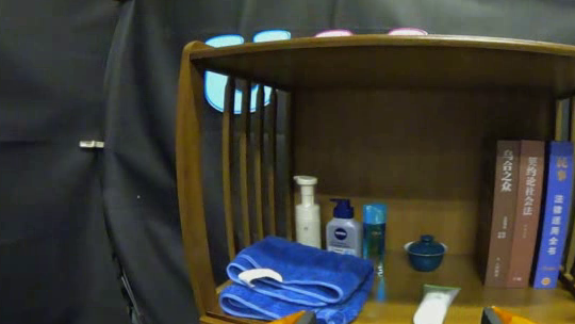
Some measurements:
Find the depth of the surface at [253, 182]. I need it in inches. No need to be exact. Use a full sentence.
In camera coordinates, the surface at [253, 182] has a depth of 24 in.

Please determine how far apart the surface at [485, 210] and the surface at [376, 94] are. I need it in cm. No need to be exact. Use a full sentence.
The distance of the surface at [485, 210] from the surface at [376, 94] is about 33 cm.

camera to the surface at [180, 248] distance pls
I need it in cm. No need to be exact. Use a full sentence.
Seen from the camera, the surface at [180, 248] lies at a depth of 131 cm.

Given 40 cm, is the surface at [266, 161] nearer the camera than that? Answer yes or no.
No

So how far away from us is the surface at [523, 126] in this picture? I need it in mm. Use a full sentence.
The camera sees the surface at [523, 126] at a depth of 546 mm.

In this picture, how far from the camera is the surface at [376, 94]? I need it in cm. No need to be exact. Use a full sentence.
The distance from the camera to the surface at [376, 94] is 66 cm.

